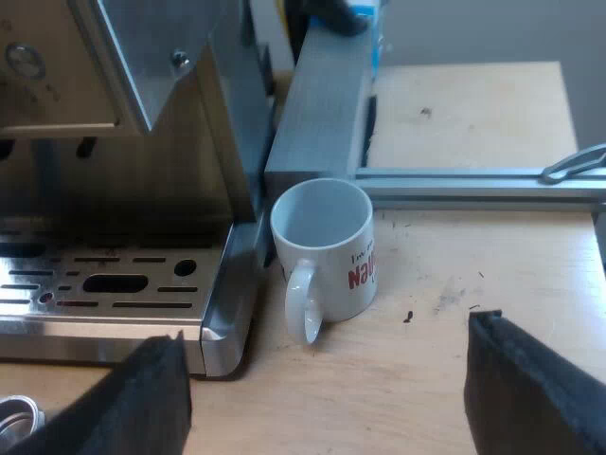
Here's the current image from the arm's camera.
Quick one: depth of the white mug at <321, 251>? approx. 0.433 m
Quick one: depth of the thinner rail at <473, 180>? approx. 0.551 m
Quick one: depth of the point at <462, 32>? approx. 0.899 m
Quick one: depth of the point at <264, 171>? approx. 0.521 m
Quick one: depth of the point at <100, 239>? approx. 0.525 m
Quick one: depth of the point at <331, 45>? approx. 0.664 m
